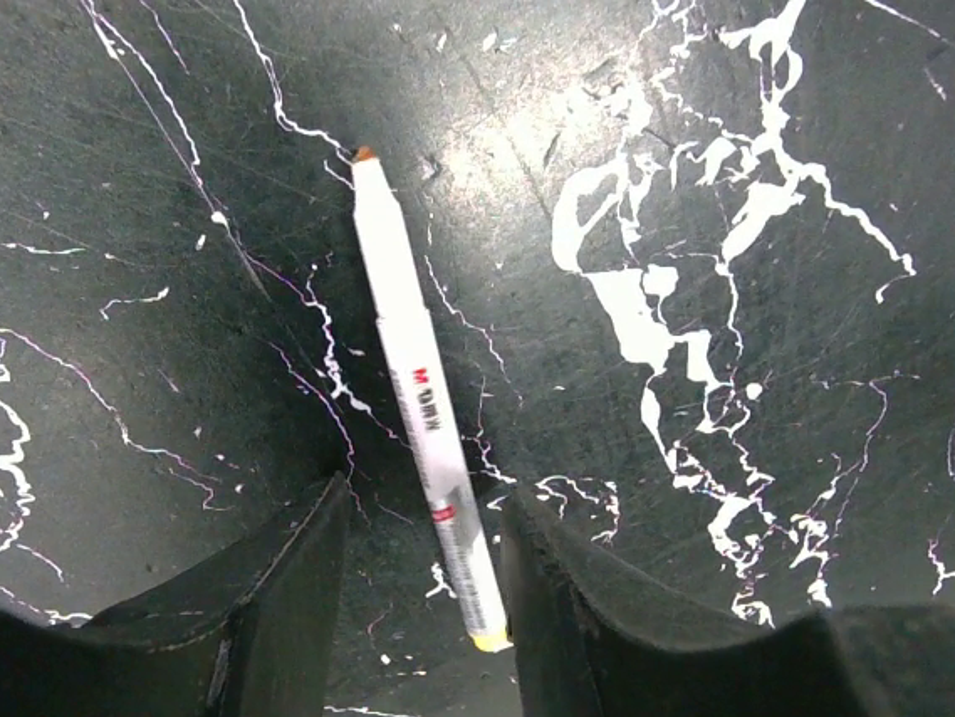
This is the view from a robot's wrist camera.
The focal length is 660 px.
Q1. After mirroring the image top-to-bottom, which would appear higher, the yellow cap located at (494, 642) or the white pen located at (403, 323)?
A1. The yellow cap.

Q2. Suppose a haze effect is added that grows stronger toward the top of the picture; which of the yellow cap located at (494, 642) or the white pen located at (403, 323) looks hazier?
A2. The white pen.

